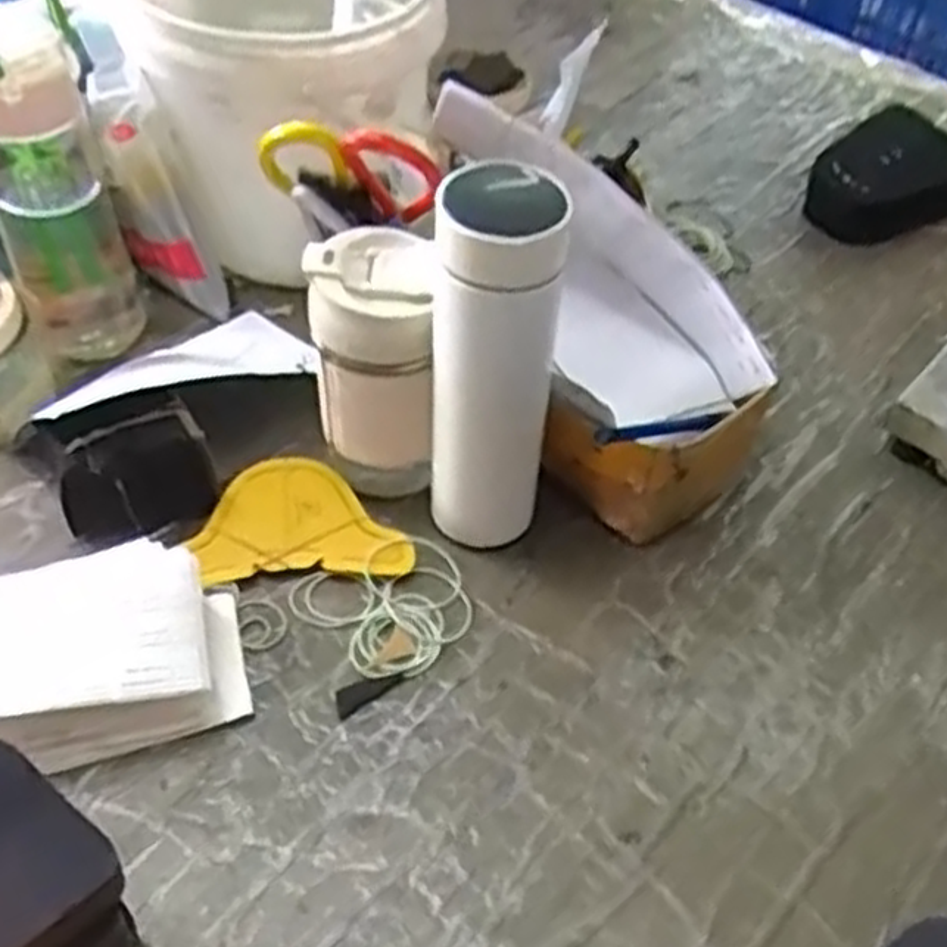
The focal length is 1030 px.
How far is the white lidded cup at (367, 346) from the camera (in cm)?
61.5
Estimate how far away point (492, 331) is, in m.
0.54
